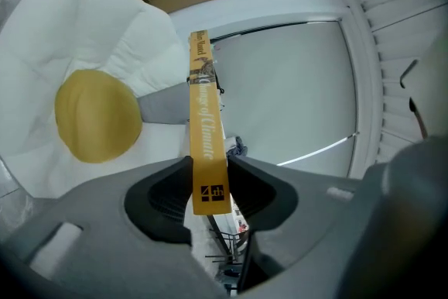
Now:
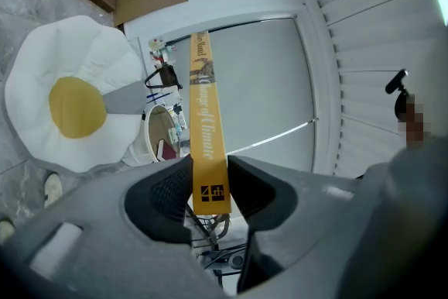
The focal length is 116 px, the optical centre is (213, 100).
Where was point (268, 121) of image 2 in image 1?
[311, 134]
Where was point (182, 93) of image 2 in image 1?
[222, 98]
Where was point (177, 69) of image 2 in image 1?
[218, 70]
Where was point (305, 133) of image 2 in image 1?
[343, 149]
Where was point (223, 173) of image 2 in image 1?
on the gripper
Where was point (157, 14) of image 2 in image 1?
[198, 8]
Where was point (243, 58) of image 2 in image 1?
[290, 62]
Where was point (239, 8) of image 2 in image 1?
[288, 7]
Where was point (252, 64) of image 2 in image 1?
[300, 70]
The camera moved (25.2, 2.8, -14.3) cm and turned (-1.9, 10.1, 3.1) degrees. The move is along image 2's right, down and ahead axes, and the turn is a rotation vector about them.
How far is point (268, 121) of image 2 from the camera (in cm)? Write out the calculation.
Match in image 1: (311, 134)
Lens distortion: too large to triangulate
Depth by eye ~ 155.8 cm
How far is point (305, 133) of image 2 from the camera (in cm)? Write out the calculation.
Match in image 1: (343, 149)
Lens distortion: too large to triangulate
Depth by eye ~ 165.5 cm
